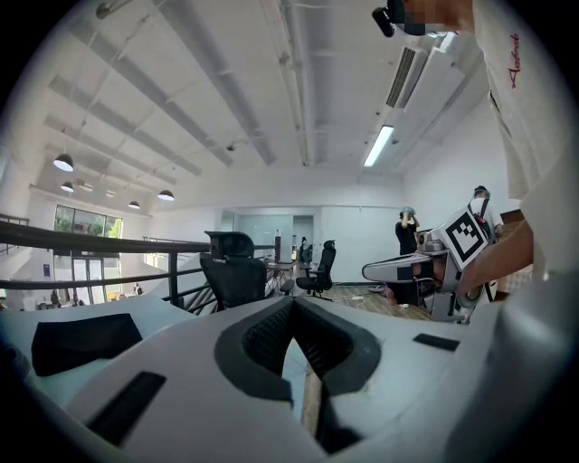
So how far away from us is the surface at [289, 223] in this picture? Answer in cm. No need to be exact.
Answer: 516 cm
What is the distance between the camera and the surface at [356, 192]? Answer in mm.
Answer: 3562 mm
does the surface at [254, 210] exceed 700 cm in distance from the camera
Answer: no
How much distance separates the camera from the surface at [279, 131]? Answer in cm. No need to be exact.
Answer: 281 cm
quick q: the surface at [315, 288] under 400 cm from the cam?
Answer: yes
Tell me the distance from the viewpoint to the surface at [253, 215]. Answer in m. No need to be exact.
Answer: 5.36 m
